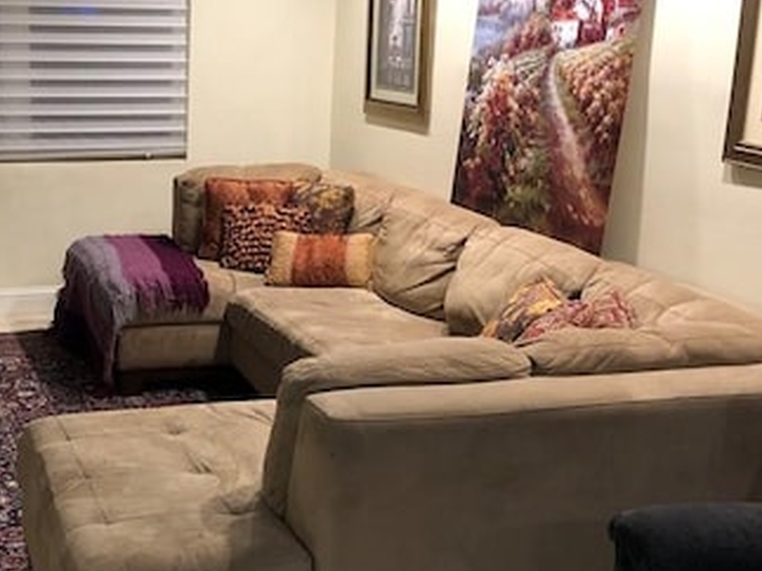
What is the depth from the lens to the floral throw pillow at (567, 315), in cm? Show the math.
Edges: (514, 340), (634, 321)
Real span across the line of sight ≈ 35.5 cm
Span in pixels = √((634 - 514)² + (340 - 321)²) = 121 px
Focal length ≈ 1160 px
Distance from the camera = focal length · real span / span in pixels = 1160 · 35.5 / 121 = 340.3 cm
